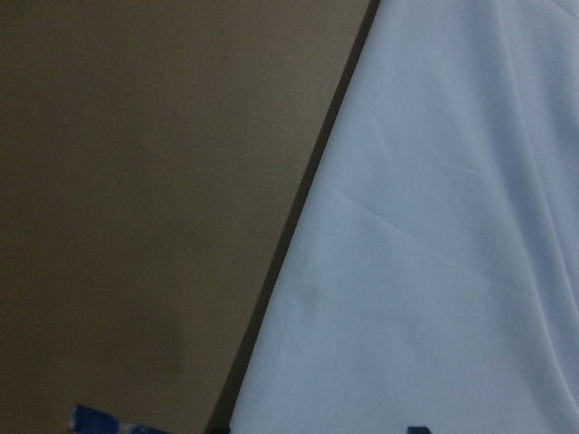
(1) camera to the surface at (323, 94) distance pls
Use a full sentence.
Solution: The depth of the surface at (323, 94) is 22.4 centimetres.
(2) camera to the surface at (436, 86) distance pls
Use a full sentence.
Solution: The depth of the surface at (436, 86) is 25.7 centimetres.
(3) camera to the surface at (114, 192) distance pls
Use a full sentence.
Solution: The depth of the surface at (114, 192) is 17.7 centimetres.
(4) camera to the surface at (360, 68) distance pls
Use a full sentence.
Solution: The depth of the surface at (360, 68) is 23.3 centimetres.
(5) camera to the surface at (184, 48) distance pls
Use a full sentence.
Solution: The depth of the surface at (184, 48) is 19.4 centimetres.
(6) camera to the surface at (175, 320) distance pls
Use a full sentence.
Solution: The depth of the surface at (175, 320) is 18.3 centimetres.
(7) Distance from the surface at (184, 48) to the surface at (323, 94)? Use a full sentence.
Solution: The surface at (323, 94) and the surface at (184, 48) are 7.4 centimetres apart.
